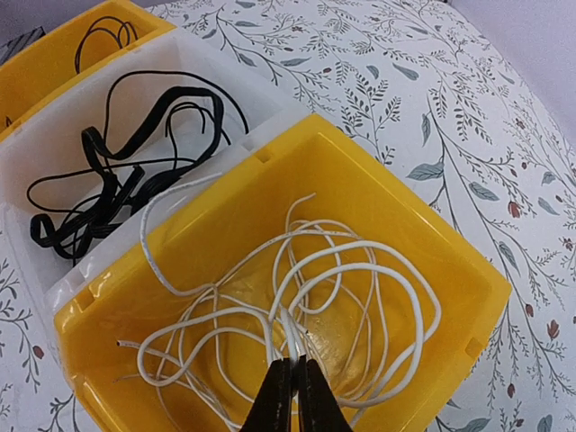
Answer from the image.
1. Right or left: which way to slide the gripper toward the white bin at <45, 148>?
It's left for the white bin at <45, 148>.
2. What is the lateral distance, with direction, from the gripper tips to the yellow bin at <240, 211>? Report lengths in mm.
21 mm left, roughly.
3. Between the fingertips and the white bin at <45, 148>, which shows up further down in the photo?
The fingertips are further down in the photo.
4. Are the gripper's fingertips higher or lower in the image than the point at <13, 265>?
In the image, the gripper's fingertips appear lower than the point at <13, 265>.
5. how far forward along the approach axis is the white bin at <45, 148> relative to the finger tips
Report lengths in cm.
Looks like 8.7 cm.
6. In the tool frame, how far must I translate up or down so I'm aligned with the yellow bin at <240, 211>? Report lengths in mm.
It's 34 mm up in the gripper's frame.
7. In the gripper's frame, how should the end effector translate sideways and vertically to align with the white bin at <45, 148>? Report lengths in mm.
The gripper should go 151 mm left and 62 mm up.
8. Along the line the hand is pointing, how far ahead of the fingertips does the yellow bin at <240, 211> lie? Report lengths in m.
Approx. 0.052 m.
